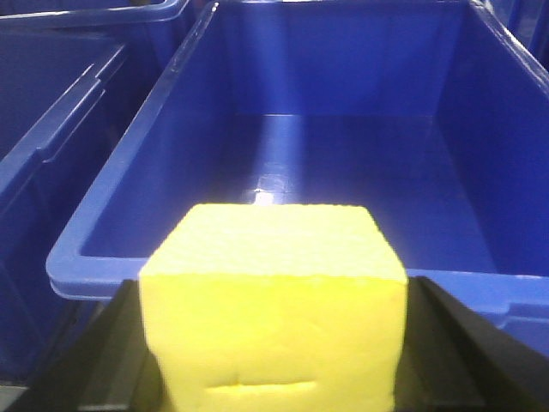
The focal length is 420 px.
Q1. Point to an open blue tote, then give the depth in cm. If it isn't there, say 'missing'.
A1. [343, 172], 54.8cm

Q2. Which is closer to where the photo was taken from, the yellow foam block at [273, 305] or the surface at [423, 147]? If it isn't there, say 'missing'.
A2. the yellow foam block at [273, 305]

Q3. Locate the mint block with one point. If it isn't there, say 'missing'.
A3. missing

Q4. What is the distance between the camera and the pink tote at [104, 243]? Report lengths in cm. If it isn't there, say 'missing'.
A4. missing

